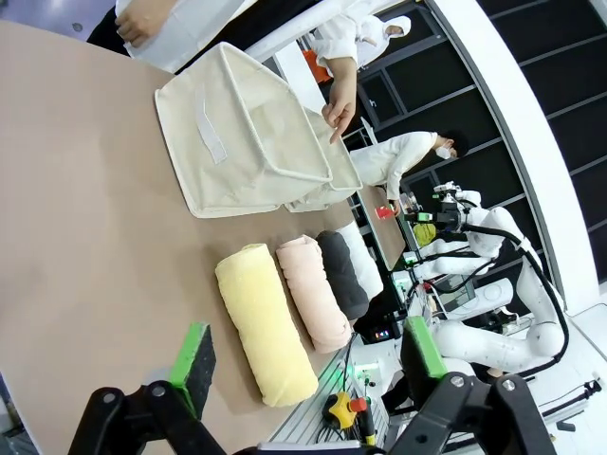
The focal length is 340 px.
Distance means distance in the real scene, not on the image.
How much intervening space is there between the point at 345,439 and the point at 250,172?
0.81m

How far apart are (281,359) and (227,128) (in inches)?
11.96

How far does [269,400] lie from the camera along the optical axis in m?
0.41

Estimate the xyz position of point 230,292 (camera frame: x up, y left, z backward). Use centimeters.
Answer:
(-7.7, 9.3, -43.2)

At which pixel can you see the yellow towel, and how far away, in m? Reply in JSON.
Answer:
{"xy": [266, 322], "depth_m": 0.424}

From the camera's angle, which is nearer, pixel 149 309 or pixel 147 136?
pixel 149 309

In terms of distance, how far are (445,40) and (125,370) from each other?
5132 millimetres

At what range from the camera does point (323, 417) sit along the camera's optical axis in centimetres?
81.1

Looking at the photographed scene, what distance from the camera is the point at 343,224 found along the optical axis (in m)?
1.11

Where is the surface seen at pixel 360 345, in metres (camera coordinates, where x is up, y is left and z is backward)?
(-0.401, -0.207, -1.166)

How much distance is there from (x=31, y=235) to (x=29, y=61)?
0.21 meters

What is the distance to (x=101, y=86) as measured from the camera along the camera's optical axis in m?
0.37

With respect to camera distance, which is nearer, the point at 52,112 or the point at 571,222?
the point at 52,112

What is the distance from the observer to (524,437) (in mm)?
66

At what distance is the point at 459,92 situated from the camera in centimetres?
414.0

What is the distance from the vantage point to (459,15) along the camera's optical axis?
377.8 cm

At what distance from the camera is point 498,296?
162.45 inches

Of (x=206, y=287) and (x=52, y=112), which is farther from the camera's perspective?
(x=206, y=287)
